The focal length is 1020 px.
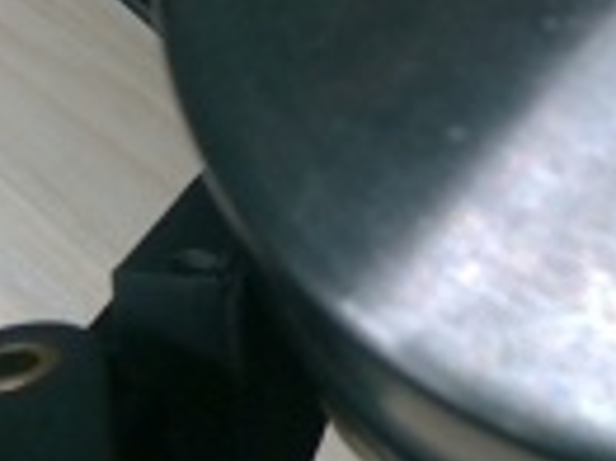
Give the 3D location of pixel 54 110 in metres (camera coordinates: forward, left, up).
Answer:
(0.431, 0.096, 0.048)

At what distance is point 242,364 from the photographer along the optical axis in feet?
0.266

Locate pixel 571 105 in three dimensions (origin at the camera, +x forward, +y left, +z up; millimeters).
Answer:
(62, -16, 8)

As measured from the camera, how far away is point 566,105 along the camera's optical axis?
6.2 centimetres

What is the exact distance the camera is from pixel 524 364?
0.058 metres

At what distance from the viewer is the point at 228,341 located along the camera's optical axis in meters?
0.080

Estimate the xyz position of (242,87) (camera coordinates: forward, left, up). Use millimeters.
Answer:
(68, 4, 9)

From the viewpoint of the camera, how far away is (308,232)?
0.208 feet

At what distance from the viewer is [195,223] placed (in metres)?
0.087

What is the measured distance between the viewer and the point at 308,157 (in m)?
0.065

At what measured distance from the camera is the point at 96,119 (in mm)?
431

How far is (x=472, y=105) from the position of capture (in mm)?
63

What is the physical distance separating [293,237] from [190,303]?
0.019m
